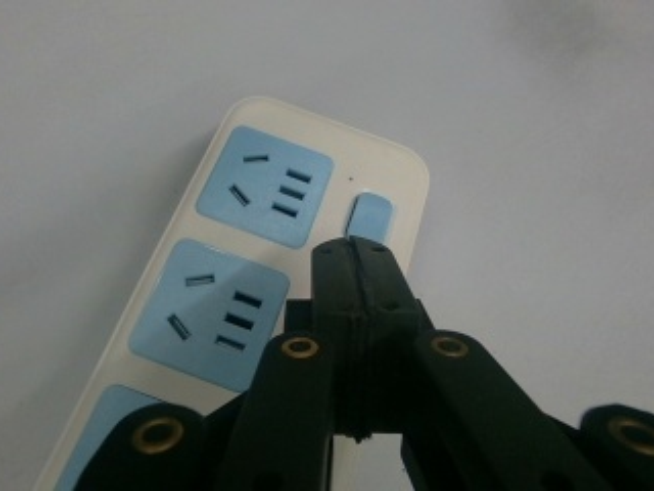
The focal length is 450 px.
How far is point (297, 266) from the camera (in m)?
0.129
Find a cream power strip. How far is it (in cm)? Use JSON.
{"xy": [307, 236], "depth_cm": 13.2}
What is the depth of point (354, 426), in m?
0.081
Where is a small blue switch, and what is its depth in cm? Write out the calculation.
Location: (370, 215)
Edge pixels: (353, 212), (390, 222)
Apparent size = sqrt((390 - 353)^2 + (222 - 212)^2) = 38 px
Physical size ≈ 1.2 cm
Distance = focal length * physical size / apparent size = 450 * 1.2 / 38 = 14.2 cm
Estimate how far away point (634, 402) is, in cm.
15.7
